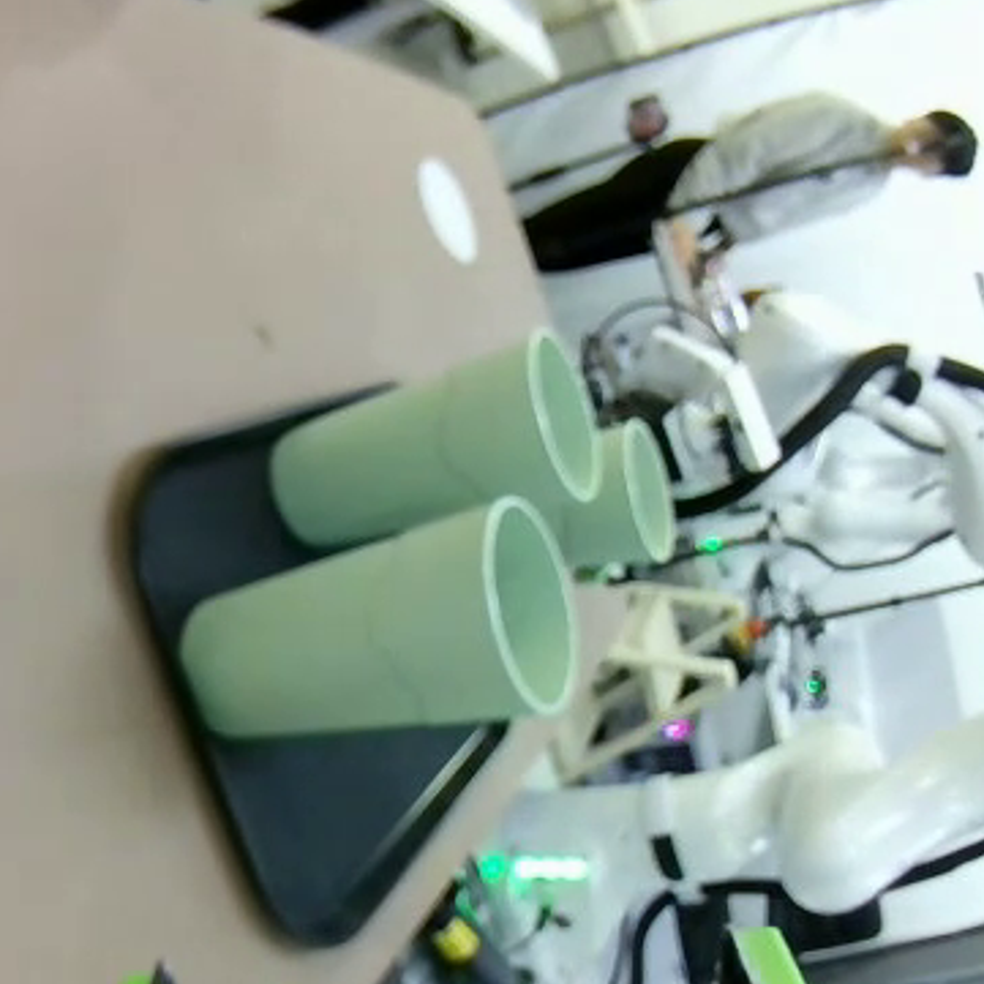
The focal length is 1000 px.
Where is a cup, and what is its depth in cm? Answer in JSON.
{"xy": [437, 625], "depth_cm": 36.7}
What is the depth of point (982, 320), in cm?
290.3
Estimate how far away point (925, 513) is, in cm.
209.6
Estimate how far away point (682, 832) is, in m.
0.938
